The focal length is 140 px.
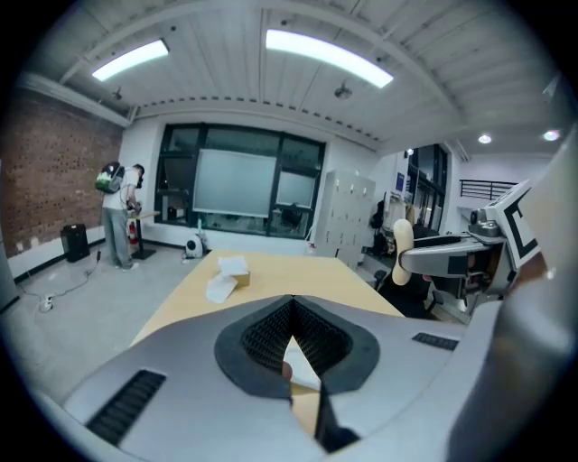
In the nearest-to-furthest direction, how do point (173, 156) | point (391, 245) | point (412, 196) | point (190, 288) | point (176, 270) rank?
point (190, 288) < point (176, 270) < point (173, 156) < point (391, 245) < point (412, 196)

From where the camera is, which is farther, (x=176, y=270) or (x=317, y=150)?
(x=317, y=150)

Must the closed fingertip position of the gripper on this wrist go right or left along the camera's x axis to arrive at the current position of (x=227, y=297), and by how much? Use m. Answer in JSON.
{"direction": "left", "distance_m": 0.177}

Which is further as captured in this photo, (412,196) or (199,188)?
(412,196)

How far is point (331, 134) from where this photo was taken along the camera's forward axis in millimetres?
1443

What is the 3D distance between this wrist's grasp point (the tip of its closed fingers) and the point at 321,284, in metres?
0.405

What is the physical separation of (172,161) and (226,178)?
830 mm

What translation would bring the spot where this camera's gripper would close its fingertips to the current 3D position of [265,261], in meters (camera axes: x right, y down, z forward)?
(-0.110, 0.080, 0.491)

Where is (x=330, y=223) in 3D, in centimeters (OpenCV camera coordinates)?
(46.6, -9.6, 143.1)

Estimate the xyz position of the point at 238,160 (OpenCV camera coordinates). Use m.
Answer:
(-0.636, -0.927, 1.553)

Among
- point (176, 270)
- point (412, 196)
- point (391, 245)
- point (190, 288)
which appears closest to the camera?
point (190, 288)

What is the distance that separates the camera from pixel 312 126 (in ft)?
4.417

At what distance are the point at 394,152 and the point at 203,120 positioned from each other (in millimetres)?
2486

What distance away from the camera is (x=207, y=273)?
0.415 meters

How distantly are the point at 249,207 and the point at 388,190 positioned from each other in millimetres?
2097

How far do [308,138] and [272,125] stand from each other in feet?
1.706

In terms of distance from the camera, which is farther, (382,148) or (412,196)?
(412,196)

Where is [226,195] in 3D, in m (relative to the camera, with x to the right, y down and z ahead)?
(-0.810, -0.480, 1.631)

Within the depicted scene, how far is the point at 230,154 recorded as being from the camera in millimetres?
1516

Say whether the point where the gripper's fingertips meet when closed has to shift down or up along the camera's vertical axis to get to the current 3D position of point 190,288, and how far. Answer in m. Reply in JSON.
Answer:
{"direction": "down", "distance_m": 0.112}

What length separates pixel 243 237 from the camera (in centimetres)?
171.4

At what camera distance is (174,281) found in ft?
2.935

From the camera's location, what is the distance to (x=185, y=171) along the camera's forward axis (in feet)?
4.741

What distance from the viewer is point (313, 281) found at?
1.594 ft

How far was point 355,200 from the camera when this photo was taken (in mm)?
1416

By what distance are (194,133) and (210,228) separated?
1331 mm

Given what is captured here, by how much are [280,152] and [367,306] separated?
183.1cm
